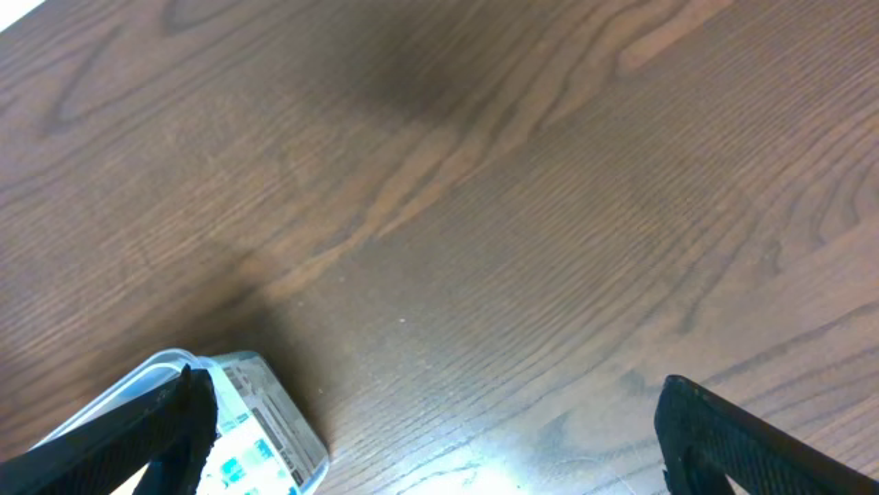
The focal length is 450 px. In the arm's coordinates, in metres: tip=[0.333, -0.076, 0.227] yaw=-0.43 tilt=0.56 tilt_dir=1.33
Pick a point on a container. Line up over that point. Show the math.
Container: pixel (267, 459)
Where the gripper would land: (473, 331)
Offset right in the image ≈ -0.125 m
Offset up in the image ≈ -0.077 m
Image right, in the arm's axes = (cos(yaw), sin(yaw)) = (cos(-0.43), sin(-0.43)) = (0.909, -0.417)
Image up, in the arm's axes = (-sin(yaw), cos(yaw)) = (0.417, 0.909)
Move = offset right · image right + offset up · image up = -0.125 · (0.909, -0.417) + (-0.077) · (0.417, 0.909) = (-0.146, -0.018) m
Goal = tip + move = (0.333, -0.076) + (-0.146, -0.018) = (0.187, -0.094) m
Length of the move = √((-0.146)² + (-0.018)²) = 0.147 m
Lined up already (within 0.02 m)? 0.147 ≥ 0.02, so no
